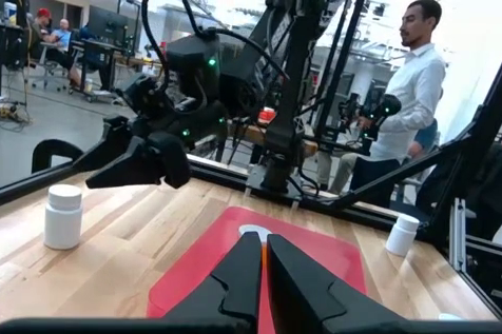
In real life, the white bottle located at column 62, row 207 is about 8 cm long.
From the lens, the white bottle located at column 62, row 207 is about 39 cm away.
